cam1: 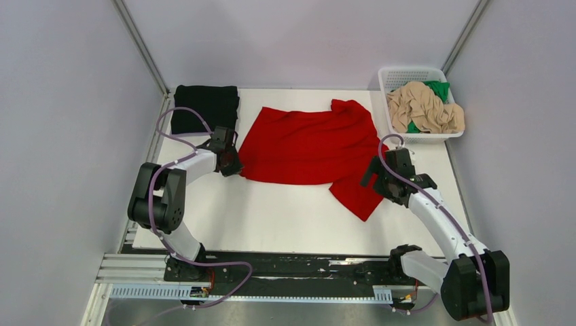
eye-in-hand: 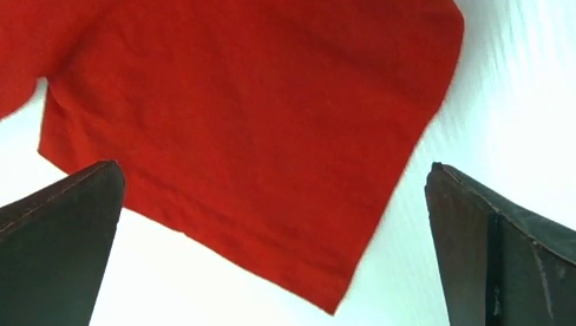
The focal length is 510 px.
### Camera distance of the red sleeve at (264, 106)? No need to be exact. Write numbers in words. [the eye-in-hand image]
Two hundred eighteen millimetres.

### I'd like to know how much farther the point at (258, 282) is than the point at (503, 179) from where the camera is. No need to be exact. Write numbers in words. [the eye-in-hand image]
Fifty-two millimetres.

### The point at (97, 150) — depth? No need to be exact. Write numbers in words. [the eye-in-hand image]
Two hundred forty-seven millimetres.

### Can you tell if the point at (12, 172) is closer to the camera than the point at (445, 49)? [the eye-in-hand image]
No.

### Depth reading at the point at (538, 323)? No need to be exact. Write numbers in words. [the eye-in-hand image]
Eighty-one millimetres.

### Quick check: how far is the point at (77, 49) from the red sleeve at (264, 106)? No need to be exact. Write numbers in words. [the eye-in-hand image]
Ninety-two millimetres.

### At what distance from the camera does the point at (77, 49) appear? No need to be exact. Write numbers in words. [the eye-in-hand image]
Two hundred twenty-nine millimetres.

